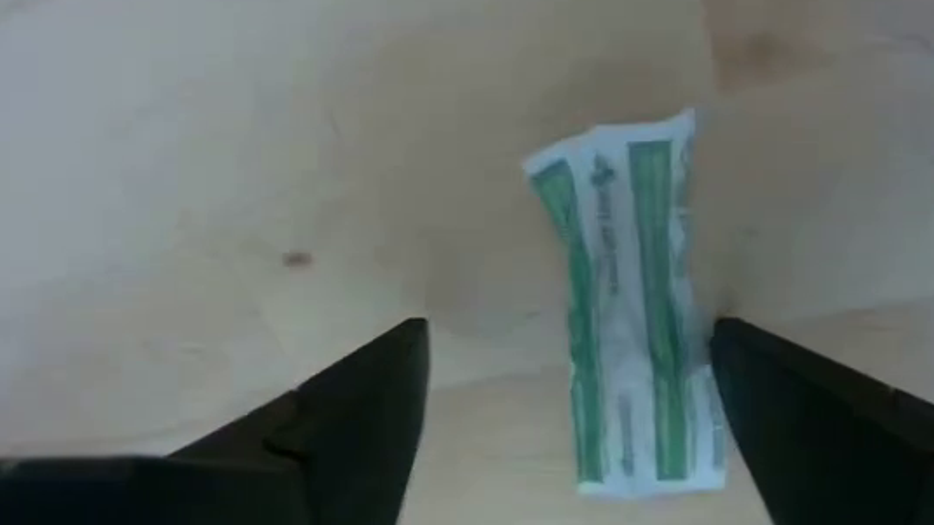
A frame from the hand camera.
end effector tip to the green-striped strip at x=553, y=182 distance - 3.1 cm
